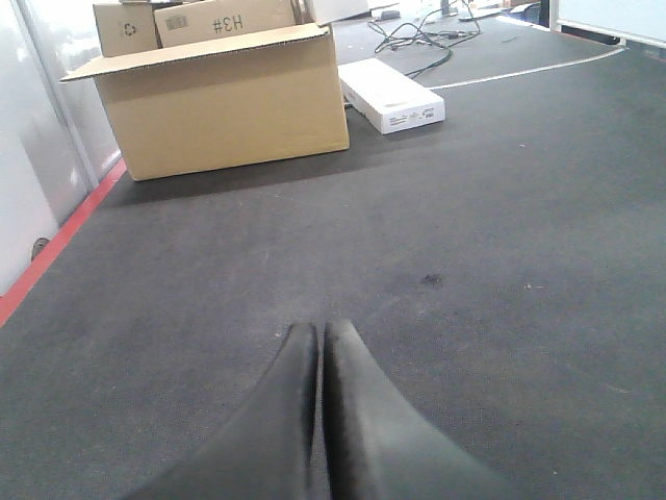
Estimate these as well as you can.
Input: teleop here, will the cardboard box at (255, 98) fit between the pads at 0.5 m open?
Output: yes
